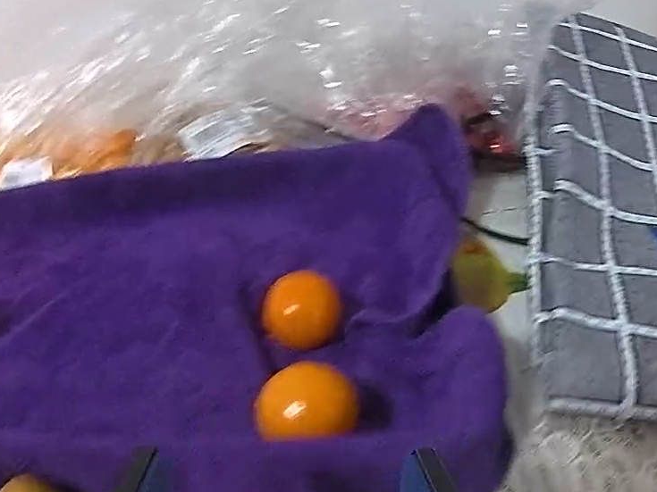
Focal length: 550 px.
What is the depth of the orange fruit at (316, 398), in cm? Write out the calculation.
Physical size ≈ 3.5 cm
Edge pixels: (256, 403), (356, 396)
Size in the image = √((356 - 256)² + (403 - 396)²) = 100 px
Depth = focal length · physical size / size in the image = 550 · 3.5 / 100 = 19.2 cm
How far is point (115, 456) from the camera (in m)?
0.17
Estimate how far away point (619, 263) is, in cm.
23.0
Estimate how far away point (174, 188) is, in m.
0.33
